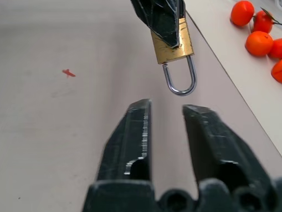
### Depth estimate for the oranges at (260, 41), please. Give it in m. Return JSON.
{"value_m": 0.348}

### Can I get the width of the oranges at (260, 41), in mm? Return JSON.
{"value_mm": 40}

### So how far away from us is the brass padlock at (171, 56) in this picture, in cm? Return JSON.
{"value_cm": 13.0}

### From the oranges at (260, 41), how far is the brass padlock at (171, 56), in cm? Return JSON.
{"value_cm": 27.8}

